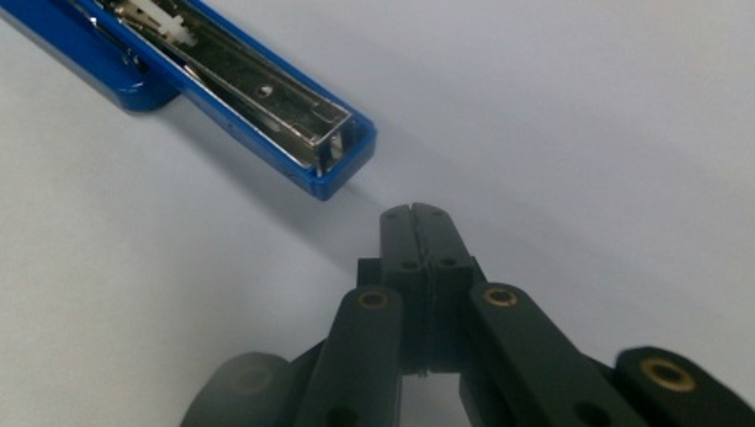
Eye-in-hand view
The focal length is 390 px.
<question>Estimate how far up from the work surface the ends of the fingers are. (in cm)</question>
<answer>1.5</answer>
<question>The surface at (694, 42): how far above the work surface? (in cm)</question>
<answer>0.0</answer>
